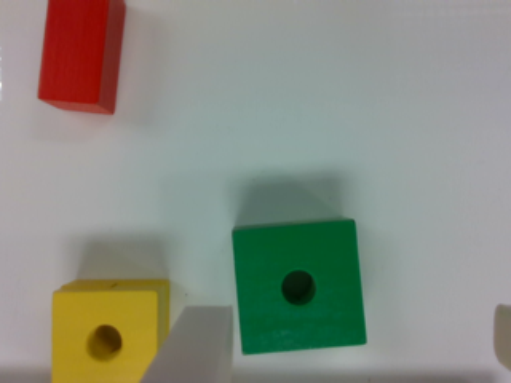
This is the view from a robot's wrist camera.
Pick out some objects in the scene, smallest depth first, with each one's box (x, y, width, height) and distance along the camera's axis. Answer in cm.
red block: [38, 0, 88, 113], 22.6 cm
yellow block: [53, 279, 116, 104], 23.2 cm
green block: [233, 219, 133, 135], 24.0 cm

